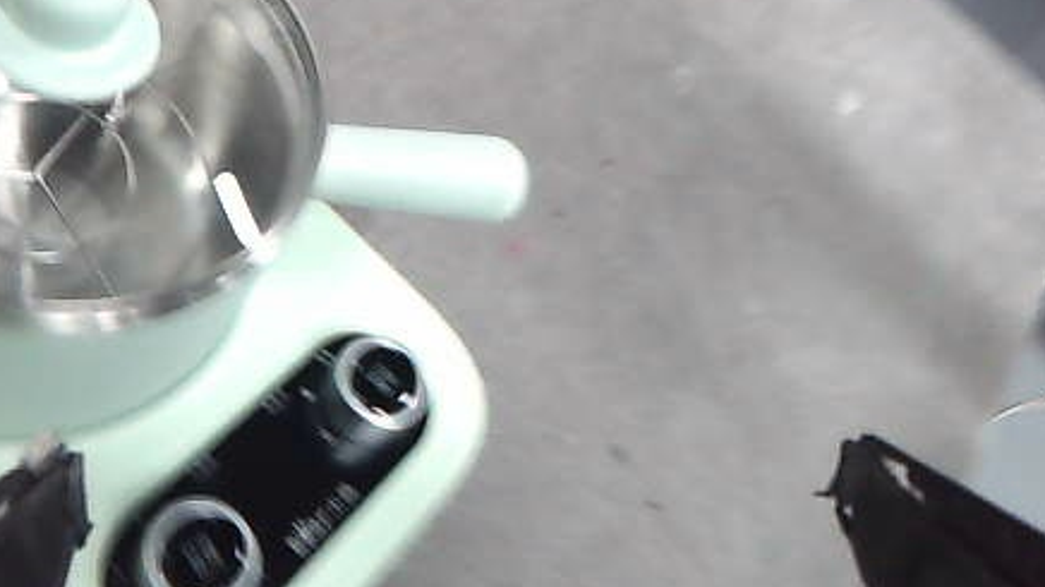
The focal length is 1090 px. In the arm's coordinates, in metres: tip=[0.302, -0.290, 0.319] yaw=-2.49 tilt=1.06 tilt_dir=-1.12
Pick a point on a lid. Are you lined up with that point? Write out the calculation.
Lid: pixel (17, 82)
Going straight down, the gripper lands: below the image
Offset right in the image: about -0.081 m
Offset up in the image: about 0.146 m
Image right, in the arm's axes = (cos(yaw), sin(yaw)) = (cos(-2.49), sin(-2.49)) = (-0.795, -0.606)
Image up, in the arm's axes = (-sin(yaw), cos(yaw)) = (0.606, -0.795)
Move = offset right * image right + offset up * image up = -0.081 * (-0.795, -0.606) + 0.146 * (0.606, -0.795) = (0.153, -0.067) m
Goal = tip + move = (0.302, -0.290) + (0.153, -0.067) = (0.455, -0.357) m
Length of the move = sqrt(0.153^2 + (-0.067)^2) = 0.167 m
Lined up (within 0.02 m)? 0.167 >= 0.02, so no
